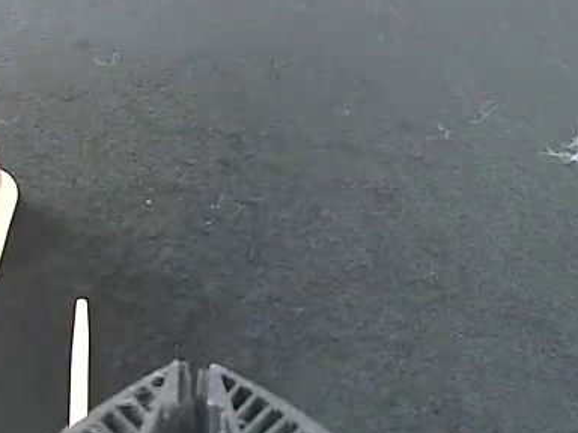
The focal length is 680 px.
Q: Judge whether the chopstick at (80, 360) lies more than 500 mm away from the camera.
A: No
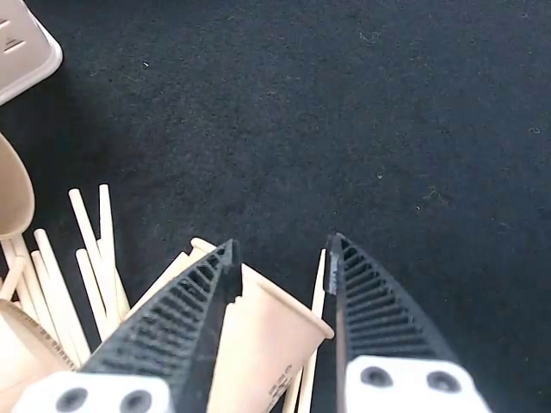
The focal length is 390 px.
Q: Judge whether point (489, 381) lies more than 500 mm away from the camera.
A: No
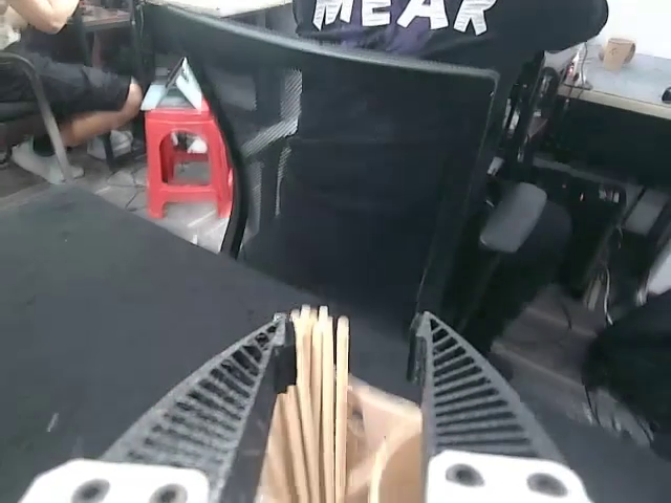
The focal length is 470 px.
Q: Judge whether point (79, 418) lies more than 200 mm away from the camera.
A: Yes
